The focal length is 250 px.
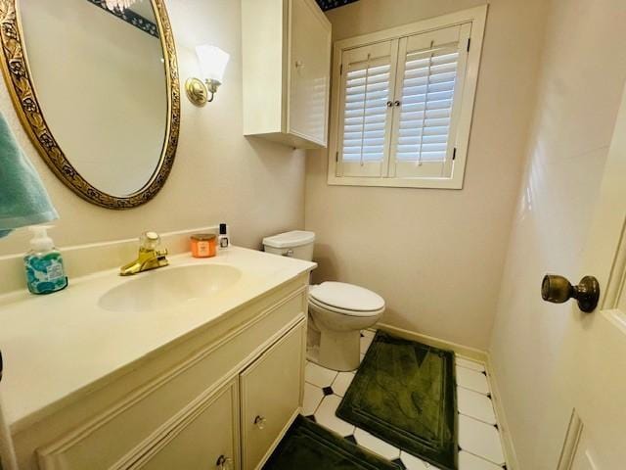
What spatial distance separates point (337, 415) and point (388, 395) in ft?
1.00

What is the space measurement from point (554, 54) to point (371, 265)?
138cm

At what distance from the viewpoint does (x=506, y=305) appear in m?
1.31

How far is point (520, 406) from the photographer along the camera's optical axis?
0.98 m

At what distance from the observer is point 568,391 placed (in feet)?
1.48

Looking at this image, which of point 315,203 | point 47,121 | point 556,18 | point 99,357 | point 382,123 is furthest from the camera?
point 315,203

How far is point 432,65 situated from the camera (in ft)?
4.80

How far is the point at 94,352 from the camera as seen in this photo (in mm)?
447

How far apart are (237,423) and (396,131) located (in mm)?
1662

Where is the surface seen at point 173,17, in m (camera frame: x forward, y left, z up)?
(0.94, 0.52, 0.81)

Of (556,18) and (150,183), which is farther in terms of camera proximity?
(556,18)

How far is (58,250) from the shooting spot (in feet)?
2.38

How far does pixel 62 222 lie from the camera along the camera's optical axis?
2.44 feet

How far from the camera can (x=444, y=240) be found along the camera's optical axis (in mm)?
1585

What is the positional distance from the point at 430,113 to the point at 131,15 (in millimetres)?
1460

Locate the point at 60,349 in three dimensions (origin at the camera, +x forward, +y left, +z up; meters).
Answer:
(0.45, 0.45, -0.20)

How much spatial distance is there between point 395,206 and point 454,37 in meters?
0.97

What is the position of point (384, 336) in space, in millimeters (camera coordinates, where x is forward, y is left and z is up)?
(1807, -513, -722)

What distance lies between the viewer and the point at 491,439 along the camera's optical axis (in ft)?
3.63

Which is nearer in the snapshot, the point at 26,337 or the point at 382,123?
the point at 26,337

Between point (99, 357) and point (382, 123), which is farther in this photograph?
point (382, 123)

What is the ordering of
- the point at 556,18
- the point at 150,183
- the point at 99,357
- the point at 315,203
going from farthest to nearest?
the point at 315,203
the point at 556,18
the point at 150,183
the point at 99,357

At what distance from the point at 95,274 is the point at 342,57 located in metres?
1.83
